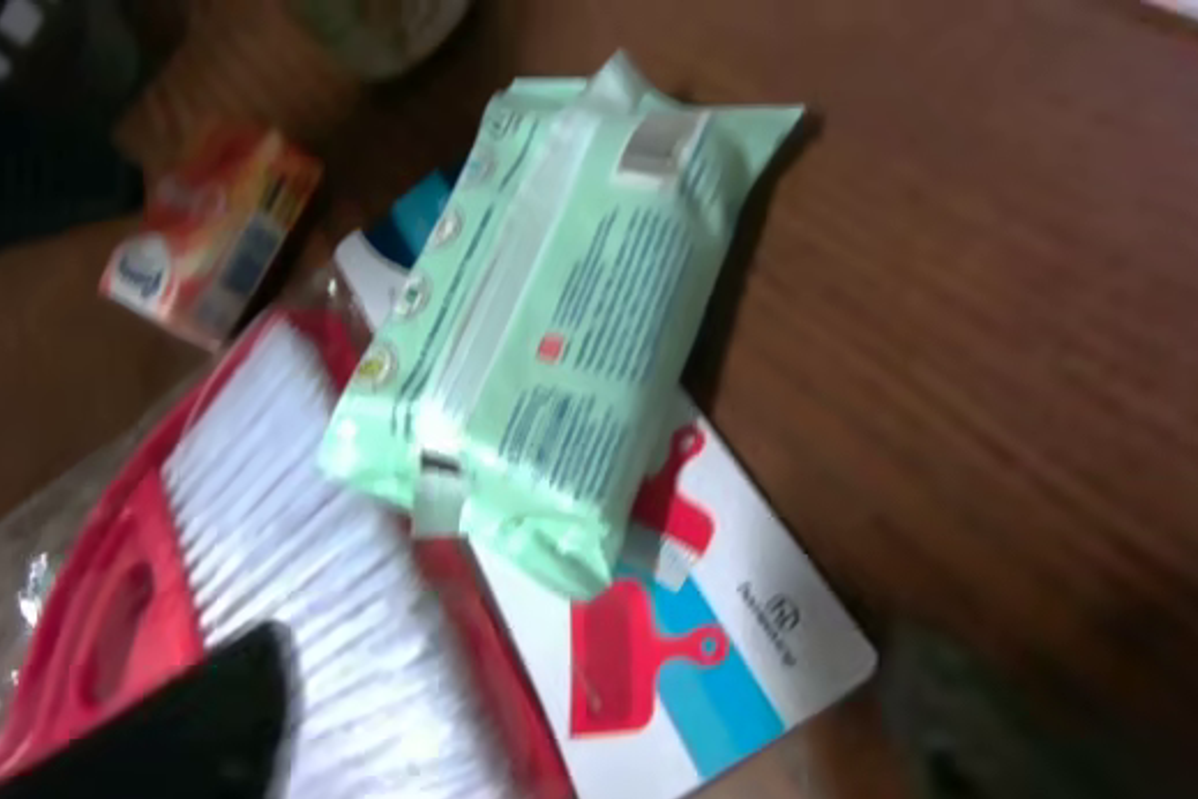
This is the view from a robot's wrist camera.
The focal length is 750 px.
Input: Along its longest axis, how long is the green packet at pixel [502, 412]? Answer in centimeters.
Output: 12.2 centimeters.
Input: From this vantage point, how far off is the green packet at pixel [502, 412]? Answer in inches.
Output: 6.4 inches.
